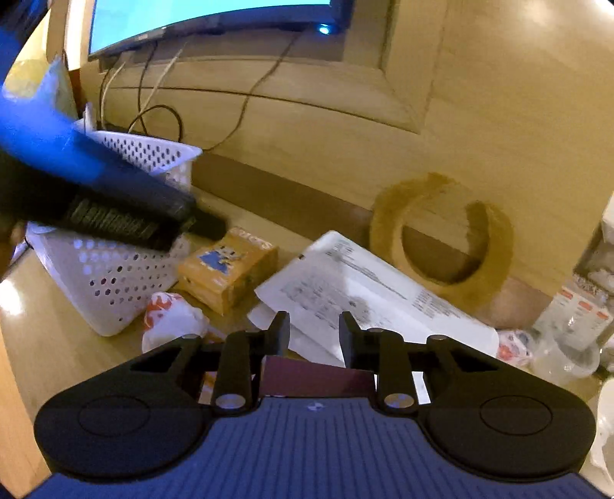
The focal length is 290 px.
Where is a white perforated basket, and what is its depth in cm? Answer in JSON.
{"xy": [116, 283], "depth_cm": 24.4}
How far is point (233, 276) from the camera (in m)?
0.319
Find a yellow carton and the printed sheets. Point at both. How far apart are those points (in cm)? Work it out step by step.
Yellow carton: at (231, 269), depth ≈ 32.7 cm
Printed sheets: at (368, 296), depth ≈ 30.3 cm
Difference across the image ≈ 15.8 cm
Depth difference = 32.7 - 30.3 = 2.4 cm
Distance = √(difference across the image² + depth difference²) = √(15.8² + 2.4²) = 16.0 cm
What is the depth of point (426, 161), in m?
0.312
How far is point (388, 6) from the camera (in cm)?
24.5
